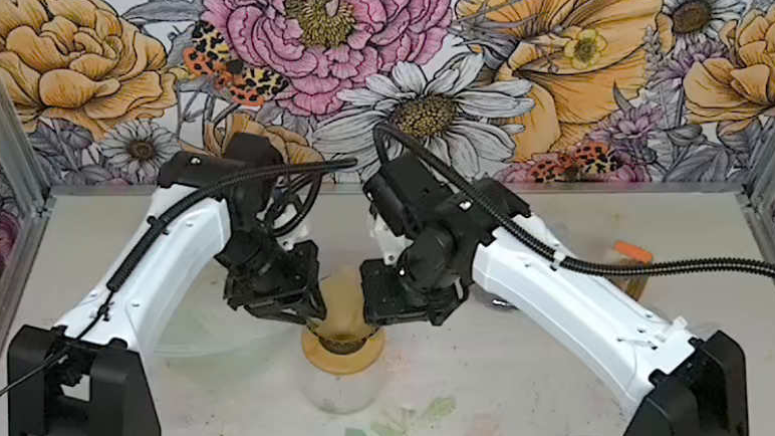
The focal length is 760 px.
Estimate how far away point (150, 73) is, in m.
1.125
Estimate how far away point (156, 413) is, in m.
0.578
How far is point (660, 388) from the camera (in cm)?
53.7
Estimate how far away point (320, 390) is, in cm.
100.5
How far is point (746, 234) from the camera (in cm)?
121.0
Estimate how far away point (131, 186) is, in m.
1.293
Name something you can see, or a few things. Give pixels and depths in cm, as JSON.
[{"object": "clear glass carafe", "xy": [339, 394], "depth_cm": 100.5}]
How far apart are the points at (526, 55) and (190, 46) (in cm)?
48.3
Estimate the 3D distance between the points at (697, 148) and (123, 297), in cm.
100.9
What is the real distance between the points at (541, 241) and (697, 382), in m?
0.164
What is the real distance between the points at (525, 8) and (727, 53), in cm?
31.4
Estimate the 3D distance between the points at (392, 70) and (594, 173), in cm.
40.0
